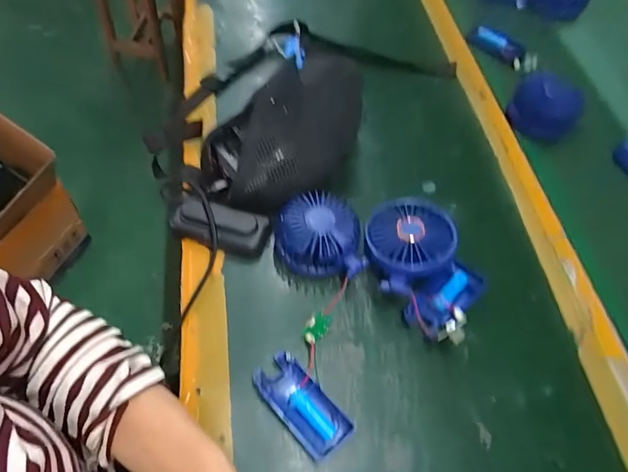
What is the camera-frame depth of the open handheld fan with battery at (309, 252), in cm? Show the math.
Opposite edges: (328, 193), (308, 454)
True size across the line of sight ≈ 24.7 cm
Size in pixels = √((328 − 308)² + (454 − 193)²) = 262 px
Focal length ≈ 400 px
Depth = focal length × true size / size in pixels = 400 × 24.7 / 262 = 37.7 cm
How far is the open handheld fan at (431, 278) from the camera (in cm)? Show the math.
Opposite edges: (388, 201), (459, 343)
True size across the line of sight ≈ 15.7 cm
Size in pixels = √((459 − 388)² + (343 − 201)²) = 159 px
Depth = focal length × true size / size in pixels = 400 × 15.7 / 159 = 39.5 cm
